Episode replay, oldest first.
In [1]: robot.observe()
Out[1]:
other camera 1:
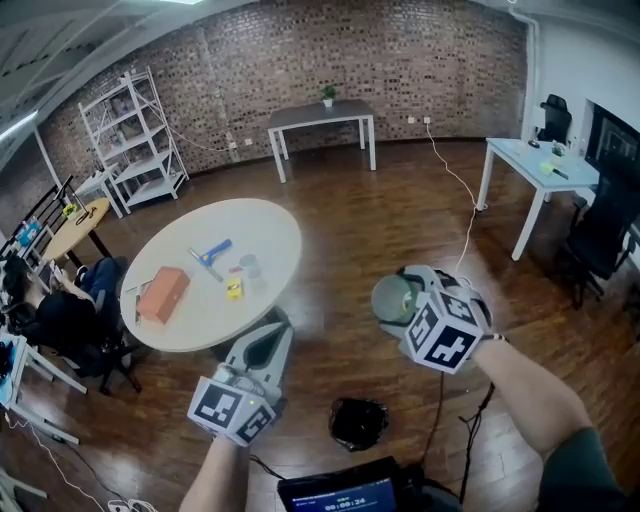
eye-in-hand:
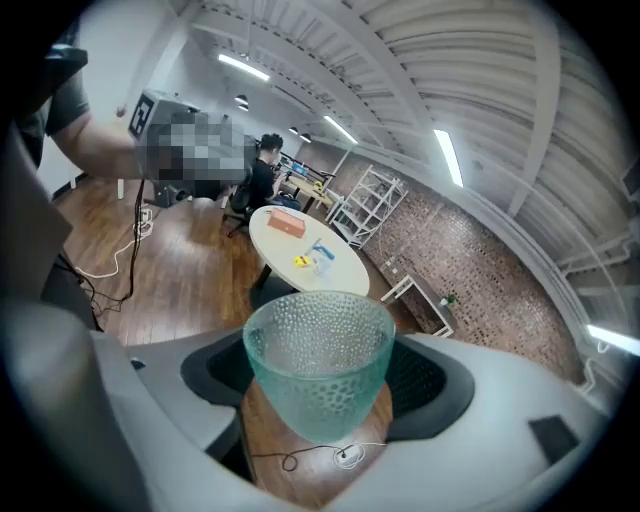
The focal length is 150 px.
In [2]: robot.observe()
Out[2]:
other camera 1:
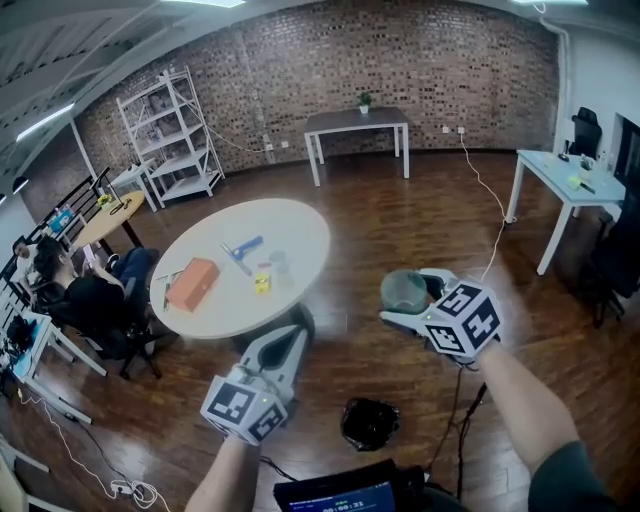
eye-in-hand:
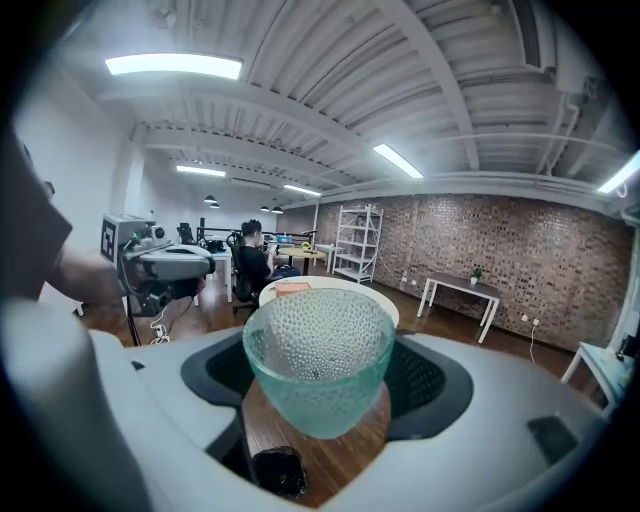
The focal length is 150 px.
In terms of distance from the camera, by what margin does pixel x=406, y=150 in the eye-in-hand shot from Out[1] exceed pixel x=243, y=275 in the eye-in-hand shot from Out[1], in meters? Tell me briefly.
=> By about 1.78 m.
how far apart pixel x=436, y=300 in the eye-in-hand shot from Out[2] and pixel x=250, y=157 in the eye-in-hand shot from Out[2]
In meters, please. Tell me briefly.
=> Approximately 4.93 m.
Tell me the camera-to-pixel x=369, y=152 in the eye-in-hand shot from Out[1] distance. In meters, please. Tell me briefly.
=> Roughly 4.10 m.
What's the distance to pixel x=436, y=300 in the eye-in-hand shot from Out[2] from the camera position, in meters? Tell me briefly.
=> Pixel x=436, y=300 in the eye-in-hand shot from Out[2] sits about 2.65 m away.
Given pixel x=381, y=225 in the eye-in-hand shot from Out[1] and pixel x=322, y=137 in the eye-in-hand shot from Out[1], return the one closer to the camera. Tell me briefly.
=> Should be pixel x=381, y=225 in the eye-in-hand shot from Out[1].
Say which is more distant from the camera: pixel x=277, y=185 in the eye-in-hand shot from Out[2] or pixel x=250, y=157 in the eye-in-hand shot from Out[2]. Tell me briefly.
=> Pixel x=277, y=185 in the eye-in-hand shot from Out[2], I'd say.
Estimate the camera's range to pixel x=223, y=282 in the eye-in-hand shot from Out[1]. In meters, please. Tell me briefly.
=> Pixel x=223, y=282 in the eye-in-hand shot from Out[1] sits about 1.20 m away.
